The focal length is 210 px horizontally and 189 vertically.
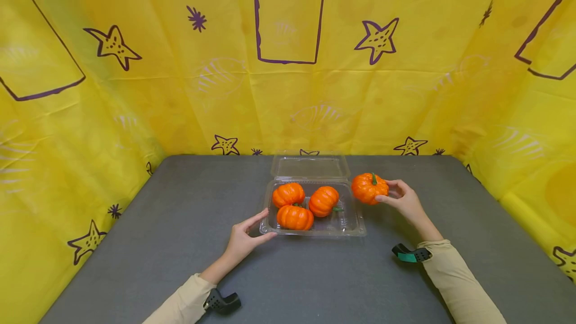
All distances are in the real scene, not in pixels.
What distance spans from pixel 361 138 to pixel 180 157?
0.625 meters

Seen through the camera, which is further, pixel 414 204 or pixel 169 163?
pixel 169 163

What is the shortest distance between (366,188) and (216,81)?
1.619 ft

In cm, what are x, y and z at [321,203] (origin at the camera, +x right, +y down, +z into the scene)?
(7.0, 11.1, 48.9)

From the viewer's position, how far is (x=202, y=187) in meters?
0.623

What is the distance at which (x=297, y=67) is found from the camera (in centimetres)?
52.6

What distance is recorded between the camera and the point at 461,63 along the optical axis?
51.6 centimetres

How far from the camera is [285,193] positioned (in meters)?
0.504

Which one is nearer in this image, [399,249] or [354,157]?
[399,249]

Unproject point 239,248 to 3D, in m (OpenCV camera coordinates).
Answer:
(-0.105, 0.196, 0.421)

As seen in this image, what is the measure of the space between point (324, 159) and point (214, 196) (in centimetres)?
36.8

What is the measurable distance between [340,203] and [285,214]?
17.8 centimetres

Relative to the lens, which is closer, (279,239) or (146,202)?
(279,239)

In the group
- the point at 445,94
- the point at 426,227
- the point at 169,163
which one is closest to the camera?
the point at 426,227

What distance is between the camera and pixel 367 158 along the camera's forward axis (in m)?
0.711

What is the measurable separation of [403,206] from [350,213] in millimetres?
133

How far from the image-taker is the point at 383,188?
1.541 feet

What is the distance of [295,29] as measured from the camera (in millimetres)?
462

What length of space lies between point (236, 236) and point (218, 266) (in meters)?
0.066

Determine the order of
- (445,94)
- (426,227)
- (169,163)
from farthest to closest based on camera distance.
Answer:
(169,163)
(445,94)
(426,227)

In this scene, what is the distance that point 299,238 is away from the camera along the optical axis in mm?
500

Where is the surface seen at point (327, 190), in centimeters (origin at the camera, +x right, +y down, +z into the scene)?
(8.6, 7.9, 50.4)

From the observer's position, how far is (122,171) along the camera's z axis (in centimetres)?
55.3
